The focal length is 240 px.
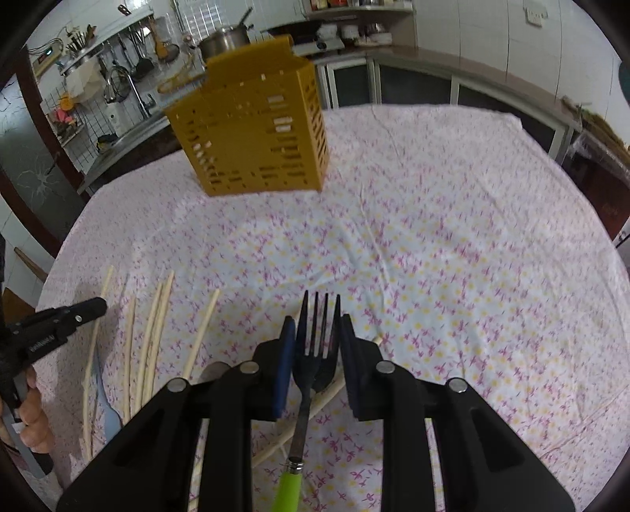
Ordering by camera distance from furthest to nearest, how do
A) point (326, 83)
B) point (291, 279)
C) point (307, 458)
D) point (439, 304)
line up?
1. point (326, 83)
2. point (291, 279)
3. point (439, 304)
4. point (307, 458)

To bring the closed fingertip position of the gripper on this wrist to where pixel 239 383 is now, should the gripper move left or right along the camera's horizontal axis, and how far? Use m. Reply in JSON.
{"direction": "left", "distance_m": 0.025}

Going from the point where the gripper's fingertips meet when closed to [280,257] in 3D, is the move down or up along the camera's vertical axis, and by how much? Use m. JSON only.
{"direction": "up", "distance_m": 0.038}

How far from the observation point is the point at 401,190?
0.760ft

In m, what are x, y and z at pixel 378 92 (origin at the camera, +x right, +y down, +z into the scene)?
(0.358, -0.936, 1.102)

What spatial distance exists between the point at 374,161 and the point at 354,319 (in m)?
0.19

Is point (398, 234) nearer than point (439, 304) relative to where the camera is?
No

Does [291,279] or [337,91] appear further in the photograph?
[337,91]

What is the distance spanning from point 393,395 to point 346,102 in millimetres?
1390

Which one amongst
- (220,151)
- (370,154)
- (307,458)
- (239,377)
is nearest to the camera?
(239,377)

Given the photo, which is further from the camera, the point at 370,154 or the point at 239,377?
the point at 370,154

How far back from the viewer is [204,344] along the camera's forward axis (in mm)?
171

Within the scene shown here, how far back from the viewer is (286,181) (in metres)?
0.26

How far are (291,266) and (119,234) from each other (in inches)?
11.78

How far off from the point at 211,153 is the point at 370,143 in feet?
0.66

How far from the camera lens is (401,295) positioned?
16.9 centimetres

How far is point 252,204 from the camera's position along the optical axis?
25.6cm

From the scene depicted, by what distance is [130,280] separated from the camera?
8.88 inches

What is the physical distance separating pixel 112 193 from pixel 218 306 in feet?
1.57

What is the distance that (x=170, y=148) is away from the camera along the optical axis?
2.735 ft

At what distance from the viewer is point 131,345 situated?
0.18m

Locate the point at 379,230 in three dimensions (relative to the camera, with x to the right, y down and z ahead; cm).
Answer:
(5.6, -2.5, 20.6)

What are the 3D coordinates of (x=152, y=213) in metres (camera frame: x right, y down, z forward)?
(-0.239, -0.066, 0.292)

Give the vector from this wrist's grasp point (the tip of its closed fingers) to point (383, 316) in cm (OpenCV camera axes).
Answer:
(4.6, 0.4, 3.3)

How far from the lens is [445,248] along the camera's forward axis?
182 mm

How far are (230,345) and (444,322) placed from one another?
158 millimetres

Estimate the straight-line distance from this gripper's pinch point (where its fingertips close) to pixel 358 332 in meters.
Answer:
0.04
